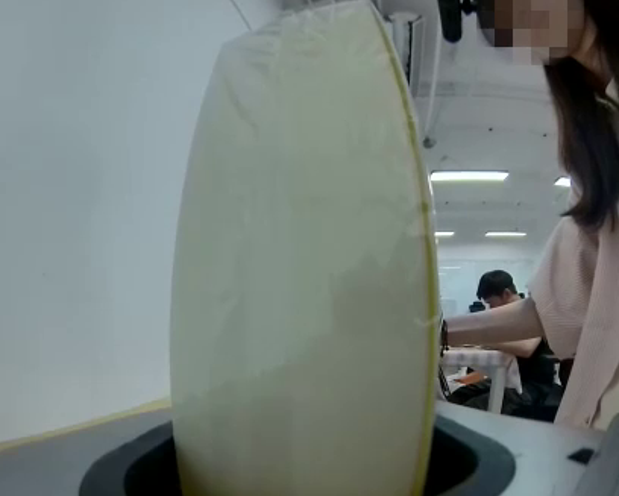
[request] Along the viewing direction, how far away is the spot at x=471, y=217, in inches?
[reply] That's 195.3 inches.
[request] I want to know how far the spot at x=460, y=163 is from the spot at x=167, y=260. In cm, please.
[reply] Just about 459.7 centimeters.
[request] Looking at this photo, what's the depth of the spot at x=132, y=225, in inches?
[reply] Looks like 16.1 inches.
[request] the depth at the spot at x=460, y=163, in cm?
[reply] Depth: 362.0 centimeters.
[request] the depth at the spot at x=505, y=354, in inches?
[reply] 28.7 inches or so.
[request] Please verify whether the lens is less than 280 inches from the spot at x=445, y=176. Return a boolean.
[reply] true
